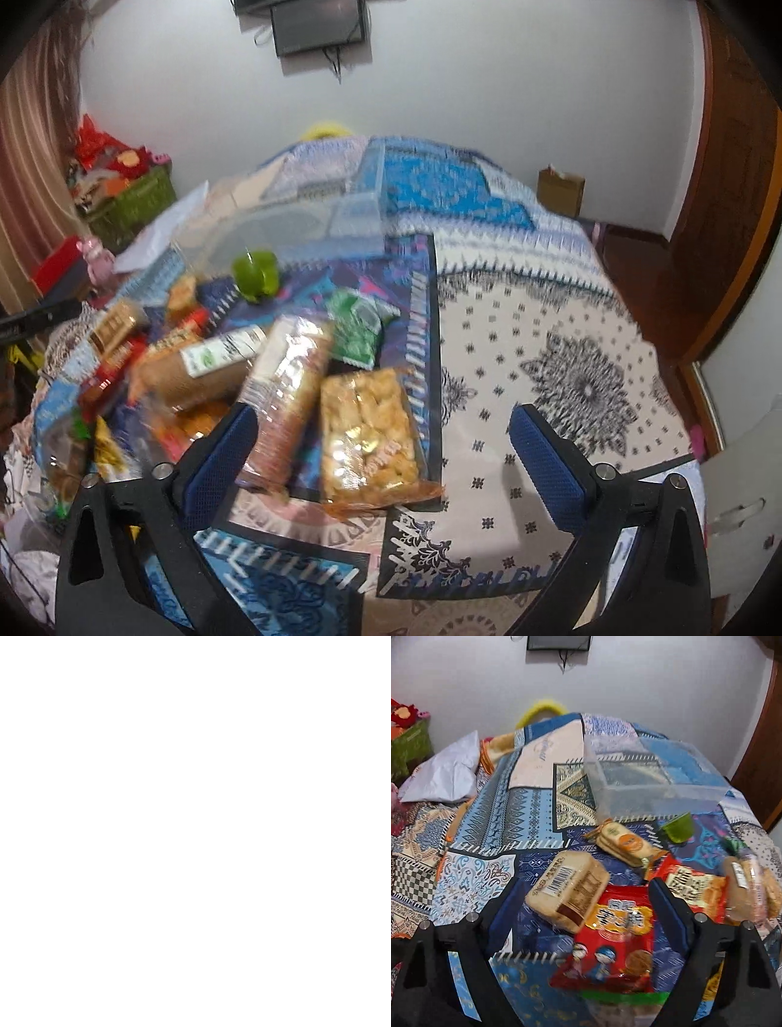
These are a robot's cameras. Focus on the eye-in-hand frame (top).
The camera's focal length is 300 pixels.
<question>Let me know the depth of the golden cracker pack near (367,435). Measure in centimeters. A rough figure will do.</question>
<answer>14cm</answer>
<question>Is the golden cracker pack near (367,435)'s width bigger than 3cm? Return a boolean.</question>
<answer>True</answer>
